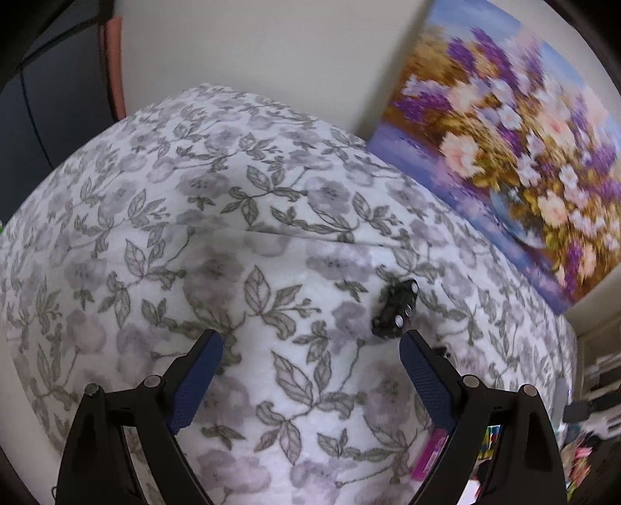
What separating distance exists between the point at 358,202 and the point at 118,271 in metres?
0.32

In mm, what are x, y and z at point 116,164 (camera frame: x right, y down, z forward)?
(-327, -173, 277)

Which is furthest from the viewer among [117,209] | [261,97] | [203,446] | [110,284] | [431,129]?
[261,97]

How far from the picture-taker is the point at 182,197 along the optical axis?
10.56 inches

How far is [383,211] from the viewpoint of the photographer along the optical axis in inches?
12.72

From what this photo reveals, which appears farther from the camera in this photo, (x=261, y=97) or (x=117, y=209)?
(x=261, y=97)

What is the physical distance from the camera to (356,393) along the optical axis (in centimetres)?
20.1

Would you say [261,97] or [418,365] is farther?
[261,97]

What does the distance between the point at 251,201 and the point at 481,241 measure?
389 mm

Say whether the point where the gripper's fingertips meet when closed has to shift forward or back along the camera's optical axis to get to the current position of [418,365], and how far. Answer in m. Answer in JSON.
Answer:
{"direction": "back", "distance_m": 0.040}

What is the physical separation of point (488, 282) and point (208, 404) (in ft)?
1.35

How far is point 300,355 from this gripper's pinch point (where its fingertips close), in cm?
9.3

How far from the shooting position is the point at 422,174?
14.50 inches

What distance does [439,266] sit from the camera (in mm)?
275

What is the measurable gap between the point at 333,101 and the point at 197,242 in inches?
15.55

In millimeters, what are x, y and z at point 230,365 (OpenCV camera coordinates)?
(-70, 88, 192)

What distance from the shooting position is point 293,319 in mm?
225

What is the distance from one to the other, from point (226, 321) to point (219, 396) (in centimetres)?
7.0

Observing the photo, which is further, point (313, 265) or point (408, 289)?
point (313, 265)

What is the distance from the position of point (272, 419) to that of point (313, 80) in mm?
568

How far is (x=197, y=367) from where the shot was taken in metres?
0.08

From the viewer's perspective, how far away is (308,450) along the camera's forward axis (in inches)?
6.56

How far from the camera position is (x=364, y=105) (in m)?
0.38

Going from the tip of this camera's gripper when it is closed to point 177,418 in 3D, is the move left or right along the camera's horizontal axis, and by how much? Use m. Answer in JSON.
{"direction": "left", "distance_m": 0.044}

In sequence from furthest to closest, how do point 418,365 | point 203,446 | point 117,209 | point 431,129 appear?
point 431,129 → point 117,209 → point 203,446 → point 418,365

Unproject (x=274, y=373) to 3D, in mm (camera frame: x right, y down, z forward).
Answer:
(-31, 95, 198)

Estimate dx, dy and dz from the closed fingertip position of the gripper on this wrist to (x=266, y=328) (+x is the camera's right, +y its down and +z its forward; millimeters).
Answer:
(-40, 23, 85)
